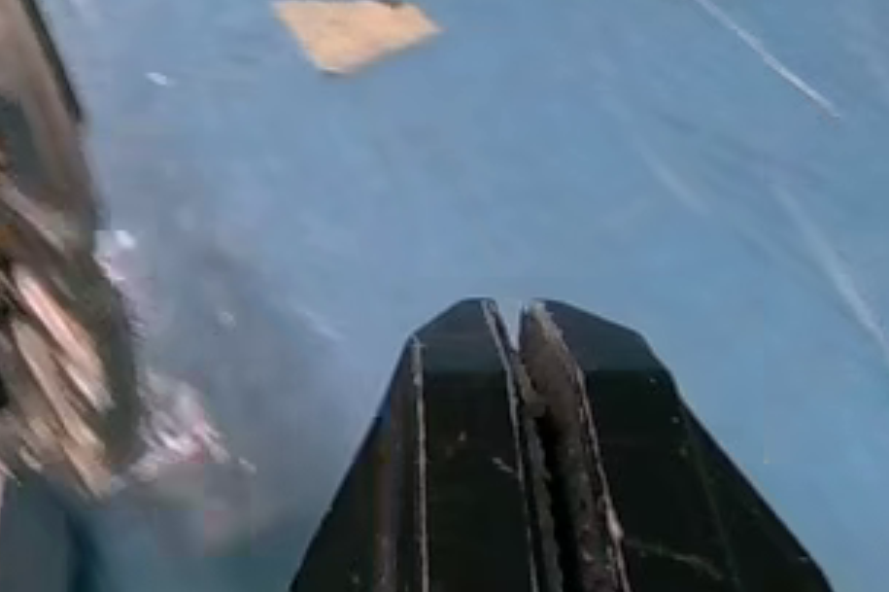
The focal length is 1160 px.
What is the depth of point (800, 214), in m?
0.189
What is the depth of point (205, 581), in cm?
16.8
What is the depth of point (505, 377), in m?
0.081
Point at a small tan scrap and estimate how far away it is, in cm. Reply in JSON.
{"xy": [354, 33], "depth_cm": 23.3}
